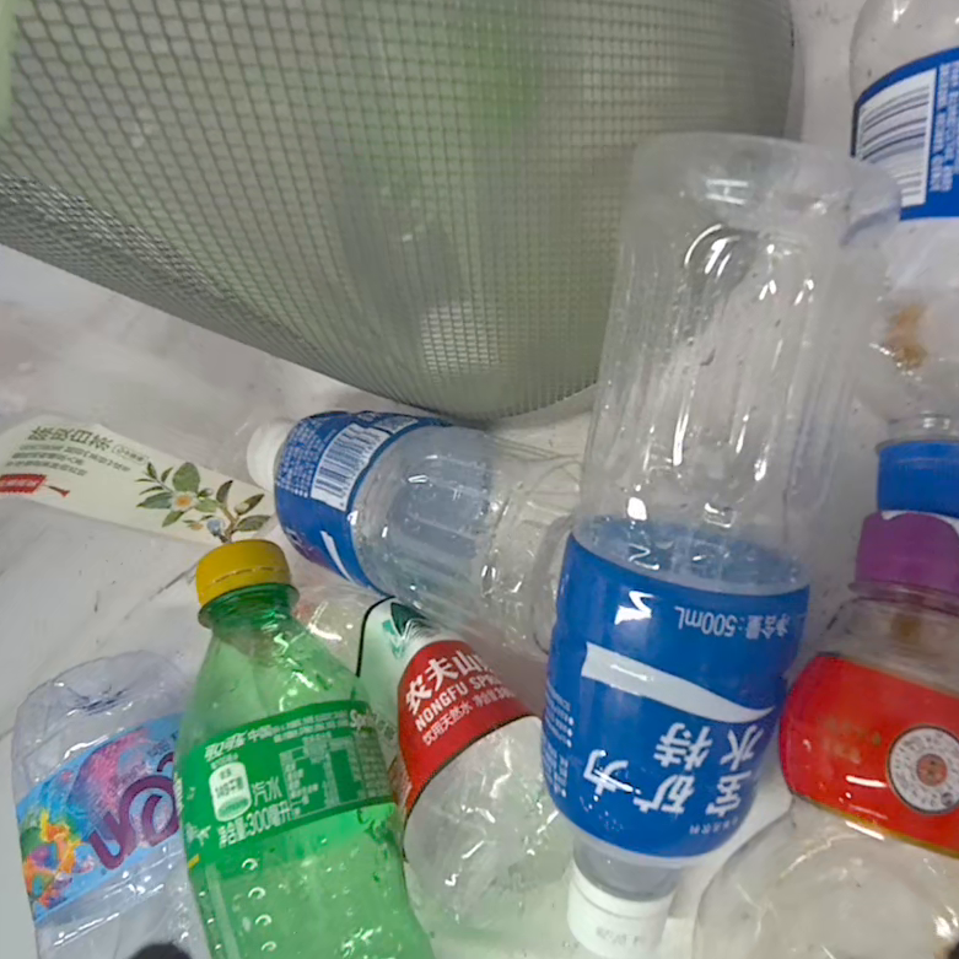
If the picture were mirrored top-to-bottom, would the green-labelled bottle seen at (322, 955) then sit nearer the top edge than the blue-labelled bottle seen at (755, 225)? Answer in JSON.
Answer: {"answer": "yes"}
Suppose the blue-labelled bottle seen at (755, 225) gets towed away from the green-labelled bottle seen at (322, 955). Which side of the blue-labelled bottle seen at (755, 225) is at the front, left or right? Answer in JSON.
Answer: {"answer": "right"}
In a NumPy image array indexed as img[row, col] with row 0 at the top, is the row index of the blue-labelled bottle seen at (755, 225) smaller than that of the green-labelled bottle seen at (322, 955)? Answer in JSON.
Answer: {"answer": "yes"}
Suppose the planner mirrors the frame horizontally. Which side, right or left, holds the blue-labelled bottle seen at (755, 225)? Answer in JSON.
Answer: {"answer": "left"}
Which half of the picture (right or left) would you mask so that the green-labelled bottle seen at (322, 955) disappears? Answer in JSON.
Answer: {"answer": "left"}
